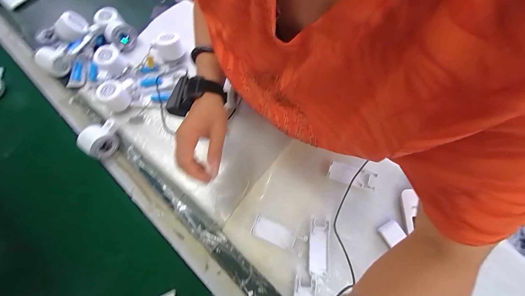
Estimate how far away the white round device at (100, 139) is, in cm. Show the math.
Endpoints: (76, 141), (119, 141)
True span ≈ 9.4 cm
Apparent span = 119 - 76 = 43 px
Focal length ≈ 230 px
Distance = focal length × true span / apparent span = 230 × 9.4 / 43 = 50.3 cm
